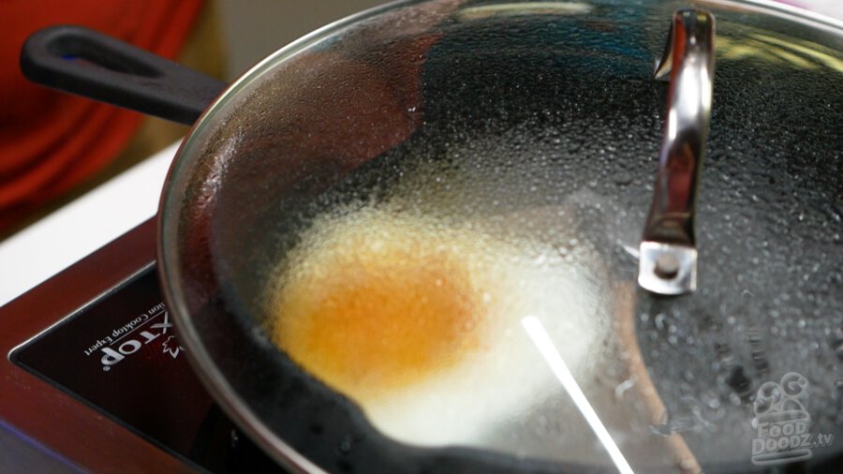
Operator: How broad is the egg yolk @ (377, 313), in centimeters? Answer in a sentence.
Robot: For the egg yolk @ (377, 313), the width is 5.1 centimeters.
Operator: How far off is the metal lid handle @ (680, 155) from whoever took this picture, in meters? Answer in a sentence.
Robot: The metal lid handle @ (680, 155) lies at roughly 0.288 meters from the camera.
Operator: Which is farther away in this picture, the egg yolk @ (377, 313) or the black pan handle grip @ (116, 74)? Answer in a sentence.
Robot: Looking at the egg yolk @ (377, 313) and the black pan handle grip @ (116, 74), the one further back is the black pan handle grip.
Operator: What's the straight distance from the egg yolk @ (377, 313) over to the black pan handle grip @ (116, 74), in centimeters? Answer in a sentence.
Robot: Measured point to point, the egg yolk @ (377, 313) and the black pan handle grip @ (116, 74) are 15.4 centimeters apart.
